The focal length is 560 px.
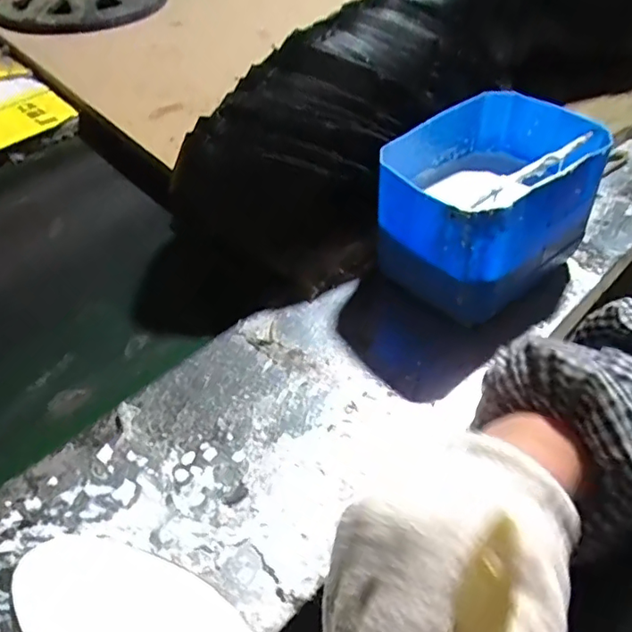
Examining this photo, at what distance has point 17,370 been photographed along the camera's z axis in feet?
1.69

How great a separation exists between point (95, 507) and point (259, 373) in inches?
6.26

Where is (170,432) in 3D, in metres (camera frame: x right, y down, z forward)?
(-0.114, 0.092, 0.441)

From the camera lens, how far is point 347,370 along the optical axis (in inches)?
18.68

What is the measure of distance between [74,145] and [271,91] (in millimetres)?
395

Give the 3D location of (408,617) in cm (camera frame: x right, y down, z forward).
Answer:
(2.8, 9.2, 17.0)

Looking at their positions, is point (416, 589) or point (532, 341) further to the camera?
point (532, 341)

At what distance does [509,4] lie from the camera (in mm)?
531

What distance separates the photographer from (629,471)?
8.87 inches

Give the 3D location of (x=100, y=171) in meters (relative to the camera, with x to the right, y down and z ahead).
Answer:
(-0.279, -0.186, 0.731)

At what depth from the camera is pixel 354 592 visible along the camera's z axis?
190mm

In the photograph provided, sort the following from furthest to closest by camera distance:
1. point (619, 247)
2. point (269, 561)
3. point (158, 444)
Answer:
1. point (619, 247)
2. point (158, 444)
3. point (269, 561)

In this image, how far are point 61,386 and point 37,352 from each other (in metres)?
0.04

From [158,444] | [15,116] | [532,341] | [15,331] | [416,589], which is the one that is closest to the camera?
[416,589]

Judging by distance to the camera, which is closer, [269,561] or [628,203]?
[269,561]

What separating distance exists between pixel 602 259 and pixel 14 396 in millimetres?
584

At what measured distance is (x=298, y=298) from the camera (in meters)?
0.55

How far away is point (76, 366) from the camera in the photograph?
52.6 cm

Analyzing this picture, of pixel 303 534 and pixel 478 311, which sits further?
pixel 478 311

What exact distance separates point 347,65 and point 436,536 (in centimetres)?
44.7

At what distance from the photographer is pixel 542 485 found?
211 millimetres

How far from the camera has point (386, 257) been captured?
1.711 ft

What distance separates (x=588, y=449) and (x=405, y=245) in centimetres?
27.6
